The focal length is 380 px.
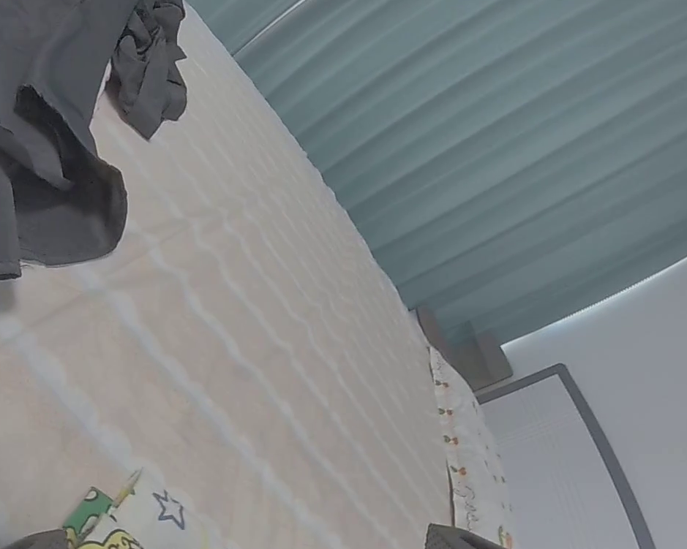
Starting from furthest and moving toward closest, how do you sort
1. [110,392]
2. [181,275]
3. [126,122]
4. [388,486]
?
[388,486] → [126,122] → [181,275] → [110,392]

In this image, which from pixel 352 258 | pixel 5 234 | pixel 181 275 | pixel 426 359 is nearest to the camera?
pixel 5 234

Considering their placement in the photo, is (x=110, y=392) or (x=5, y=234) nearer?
(x=5, y=234)

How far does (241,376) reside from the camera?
313mm

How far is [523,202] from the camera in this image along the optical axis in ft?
5.115

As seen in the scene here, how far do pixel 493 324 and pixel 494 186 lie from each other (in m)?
0.653

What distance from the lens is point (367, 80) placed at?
139.9cm

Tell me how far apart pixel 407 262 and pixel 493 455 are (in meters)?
0.880

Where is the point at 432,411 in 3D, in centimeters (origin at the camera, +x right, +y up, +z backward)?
(24.4, -34.8, -96.5)

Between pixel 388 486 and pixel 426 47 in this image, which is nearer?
pixel 388 486

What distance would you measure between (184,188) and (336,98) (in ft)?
3.882

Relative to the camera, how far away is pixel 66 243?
21.2 centimetres

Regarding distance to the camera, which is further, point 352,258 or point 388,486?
point 352,258

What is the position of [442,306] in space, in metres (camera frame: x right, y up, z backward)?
(0.461, -0.140, -1.796)

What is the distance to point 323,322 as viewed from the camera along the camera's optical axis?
56.5 cm

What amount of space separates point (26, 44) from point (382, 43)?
140.0 centimetres

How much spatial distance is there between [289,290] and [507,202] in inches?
52.49

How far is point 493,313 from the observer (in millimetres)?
1799

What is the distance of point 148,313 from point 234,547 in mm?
180

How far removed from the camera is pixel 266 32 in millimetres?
1319

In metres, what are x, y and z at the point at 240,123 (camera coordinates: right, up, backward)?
(-0.196, 0.312, -0.745)

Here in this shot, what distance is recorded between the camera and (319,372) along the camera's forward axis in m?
0.465

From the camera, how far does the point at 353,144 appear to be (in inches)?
59.00
